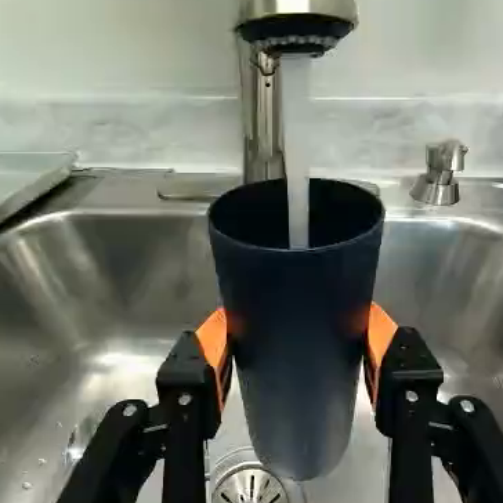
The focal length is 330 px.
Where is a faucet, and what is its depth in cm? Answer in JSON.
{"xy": [437, 188], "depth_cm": 35.6}
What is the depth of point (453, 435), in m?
0.114
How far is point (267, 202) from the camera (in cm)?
14.7
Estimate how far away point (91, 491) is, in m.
0.094
